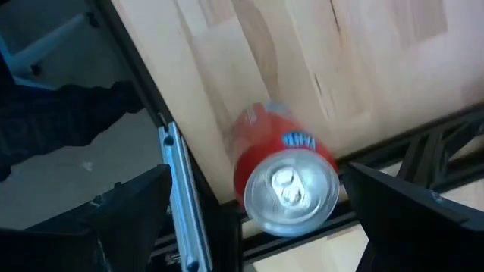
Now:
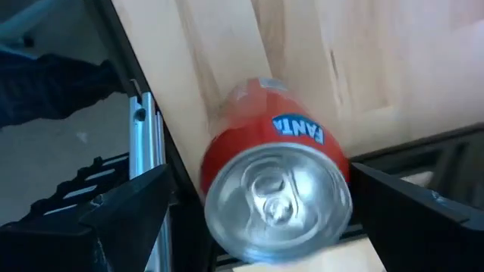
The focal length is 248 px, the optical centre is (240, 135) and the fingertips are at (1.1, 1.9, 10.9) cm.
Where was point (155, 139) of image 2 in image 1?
[184, 159]
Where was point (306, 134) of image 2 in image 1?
[304, 144]
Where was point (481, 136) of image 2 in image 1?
[439, 129]
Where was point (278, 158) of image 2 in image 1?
[287, 161]
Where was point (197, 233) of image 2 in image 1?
[224, 233]
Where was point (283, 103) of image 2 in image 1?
[285, 123]
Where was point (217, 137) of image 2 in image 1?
[243, 152]
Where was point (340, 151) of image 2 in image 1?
[328, 153]
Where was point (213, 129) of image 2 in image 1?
[232, 147]
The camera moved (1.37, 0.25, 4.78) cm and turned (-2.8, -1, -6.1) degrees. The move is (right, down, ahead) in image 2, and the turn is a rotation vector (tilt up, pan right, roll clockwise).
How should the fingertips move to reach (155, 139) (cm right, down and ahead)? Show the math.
Match in image 1: (184, 159)
Lens distortion: small
Without the rotation = (184, 159) rotated by (2.8, 1, 6.1) degrees = (187, 141)
Parallax in x = 187 - 155 = 32 px
Pixels from centre = 187 - 240 = -53 px
Depth = (focal length * move right - pixels from centre * move ahead) / parallax = (248 * 1.37 - (-53) * 4.78) / 32 = (339.76 - (-253.34)) / 32 = 593.1 / 32 = 18.5 cm
Right of the camera = (x - centre x) * depth / focal length = (155 - 240) * 18.5 / 248 = -6.3 cm
Down from the camera = (y - centre y) * depth / focal length = (139 - 135) * 18.5 / 248 = 0.3 cm
From the fingertips = (right, down, depth) - fingertips = (-6.3, 0.3, 18.5) - (1.1, 1.9, 10.9) = (-7.4, -1.6, 7.6) cm
Would the fingertips close on that exact spot? no
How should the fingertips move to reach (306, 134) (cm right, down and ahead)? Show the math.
Match in image 1: (304, 144)
Lens distortion: small
Without the rotation = (304, 144) rotated by (2.8, 1, 6.1) degrees = (308, 139)
Parallax in y = 139 - 134 = 5 px, too small to triangulate
Depth by eye: about 8.9 cm
Right of the camera = (x - centre x) * depth / focal length = (306 - 240) * 8.9 / 248 = 2.4 cm
Down from the camera = (y - centre y) * depth / focal length = (134 - 135) * 8.9 / 248 = 0.0 cm
From the fingertips = (right, down, depth) - fingertips = (2.4, 0.0, 8.9) - (1.1, 1.9, 10.9) = (1.3, -1.9, -2.0) cm
Would the fingertips close on that exact spot? no
